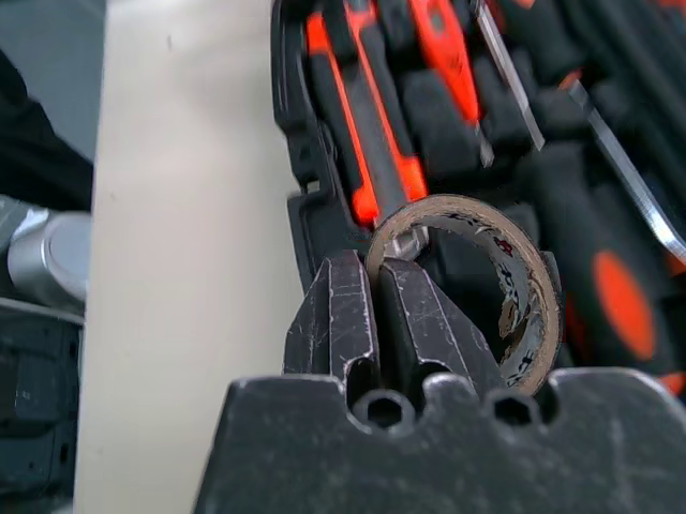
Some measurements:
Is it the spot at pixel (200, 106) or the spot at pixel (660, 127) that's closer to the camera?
spot at pixel (660, 127)
